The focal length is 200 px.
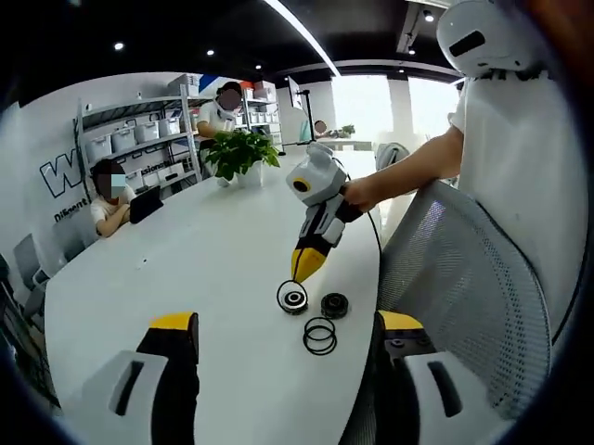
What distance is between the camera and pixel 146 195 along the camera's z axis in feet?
2.579

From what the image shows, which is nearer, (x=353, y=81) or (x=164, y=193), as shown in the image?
(x=164, y=193)

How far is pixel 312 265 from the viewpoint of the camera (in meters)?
0.253

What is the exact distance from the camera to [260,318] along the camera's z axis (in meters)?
0.284

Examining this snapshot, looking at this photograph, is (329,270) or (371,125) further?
(371,125)

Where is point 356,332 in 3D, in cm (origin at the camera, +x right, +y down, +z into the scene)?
(9.2, 15.5, 24.2)

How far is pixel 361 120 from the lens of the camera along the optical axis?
4675 mm

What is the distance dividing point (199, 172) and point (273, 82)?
13.434 ft

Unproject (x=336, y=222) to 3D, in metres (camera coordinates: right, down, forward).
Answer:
(0.058, -0.004, 0.258)

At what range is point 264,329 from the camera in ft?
0.869

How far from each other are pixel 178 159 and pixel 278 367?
10.443ft

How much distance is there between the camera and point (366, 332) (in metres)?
0.239

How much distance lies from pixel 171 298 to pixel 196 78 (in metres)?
3.271

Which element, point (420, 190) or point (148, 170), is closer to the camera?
point (420, 190)

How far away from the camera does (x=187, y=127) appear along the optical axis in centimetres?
211.3

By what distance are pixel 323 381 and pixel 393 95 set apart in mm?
6074

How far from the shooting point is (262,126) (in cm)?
396.8
